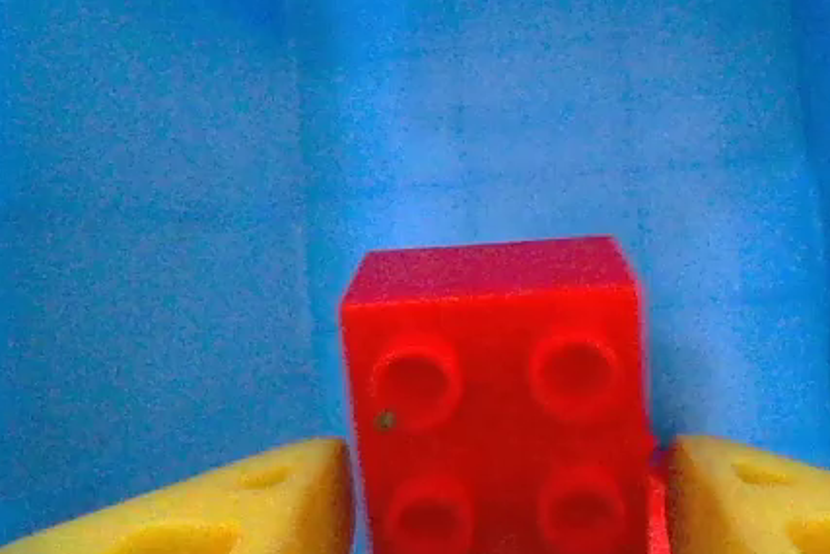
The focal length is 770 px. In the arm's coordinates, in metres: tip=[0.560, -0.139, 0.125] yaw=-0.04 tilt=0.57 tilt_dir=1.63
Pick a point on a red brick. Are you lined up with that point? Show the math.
Red brick: pixel (496, 442)
Going straight down, the gripper lands at: (508, 478)
Error right in the image ≈ -0.001 m
Error up in the image ≈ 0.006 m
Image right, in the arm's axes = (cos(yaw), sin(yaw)) = (cos(-0.04), sin(-0.04)) = (0.999, -0.040)
Image up, in the arm's axes = (-sin(yaw), cos(yaw)) = (0.040, 0.999)
Move = error right * image right + error up * image up = -0.001 * (0.999, -0.040) + 0.006 * (0.040, 0.999) = (-0.001, 0.006) m
Goal = tip + move = (0.560, -0.139) + (-0.001, 0.006) = (0.559, -0.133) m
Distance to move = sqrt((-0.001)^2 + 0.006^2) = 0.006 m
Lined up (within 0.02 m)? 0.006 < 0.02, so yes
